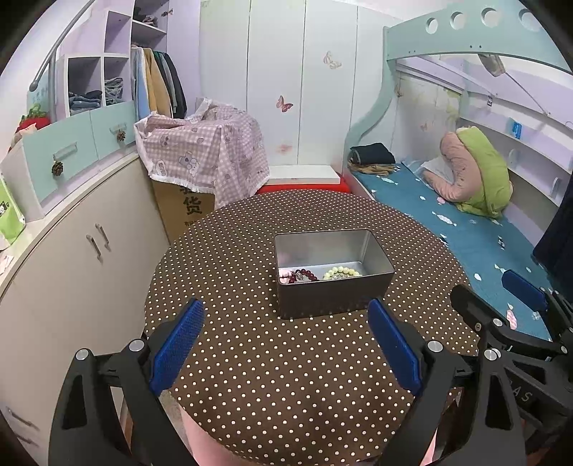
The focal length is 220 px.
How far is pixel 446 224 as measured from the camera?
991 mm

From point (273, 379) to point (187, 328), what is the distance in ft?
0.541

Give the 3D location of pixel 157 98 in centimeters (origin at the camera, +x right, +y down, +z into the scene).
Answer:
(-74.3, -81.6, 91.7)

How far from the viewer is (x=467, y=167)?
102.8cm

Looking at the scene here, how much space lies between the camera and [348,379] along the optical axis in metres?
0.205

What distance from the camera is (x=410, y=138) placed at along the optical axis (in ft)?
5.133

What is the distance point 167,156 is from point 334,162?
51.32 inches

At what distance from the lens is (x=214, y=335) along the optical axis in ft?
0.823

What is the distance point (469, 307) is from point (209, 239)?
1.345ft

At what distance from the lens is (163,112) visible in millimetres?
1004

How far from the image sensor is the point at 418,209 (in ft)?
3.627

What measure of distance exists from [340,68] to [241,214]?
5.017 feet

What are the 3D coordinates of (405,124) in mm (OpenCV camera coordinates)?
(1002, -978, 1498)

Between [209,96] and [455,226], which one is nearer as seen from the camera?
[455,226]

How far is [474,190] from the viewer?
1.022 meters

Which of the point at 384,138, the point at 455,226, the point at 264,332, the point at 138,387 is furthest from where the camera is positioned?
the point at 384,138

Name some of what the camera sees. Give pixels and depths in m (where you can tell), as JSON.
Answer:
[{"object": "brown polka-dot cloth", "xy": [286, 376], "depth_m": 0.212}, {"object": "cream cabinet", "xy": [72, 258]}, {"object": "red stool", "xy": [307, 186]}, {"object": "pale yellow-green bead bracelet", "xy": [341, 272]}, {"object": "dark red bead bracelet", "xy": [304, 275]}, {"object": "pink checked cloth", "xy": [203, 157], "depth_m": 0.897}]

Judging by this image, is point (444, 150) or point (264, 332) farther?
point (444, 150)
